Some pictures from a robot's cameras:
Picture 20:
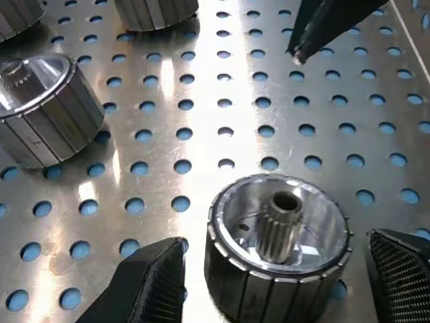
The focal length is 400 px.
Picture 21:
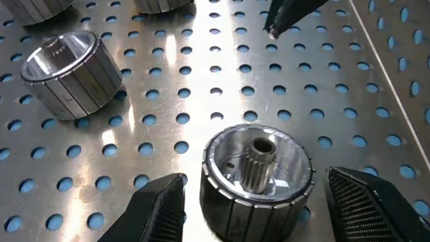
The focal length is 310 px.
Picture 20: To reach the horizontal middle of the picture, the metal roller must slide right.
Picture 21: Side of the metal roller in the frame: left.
